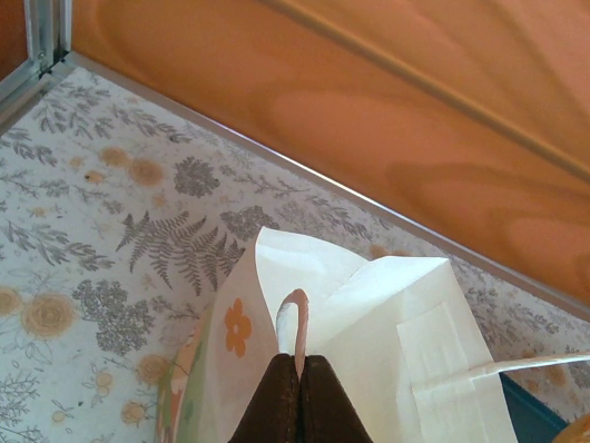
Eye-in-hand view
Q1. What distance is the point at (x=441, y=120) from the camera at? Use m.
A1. 0.557 m

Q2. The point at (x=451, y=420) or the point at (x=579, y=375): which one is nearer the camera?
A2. the point at (x=451, y=420)

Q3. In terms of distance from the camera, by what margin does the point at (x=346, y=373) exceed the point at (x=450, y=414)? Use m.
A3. 0.056 m

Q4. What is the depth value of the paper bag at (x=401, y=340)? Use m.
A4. 0.241 m

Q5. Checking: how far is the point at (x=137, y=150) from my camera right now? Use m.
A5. 0.522 m

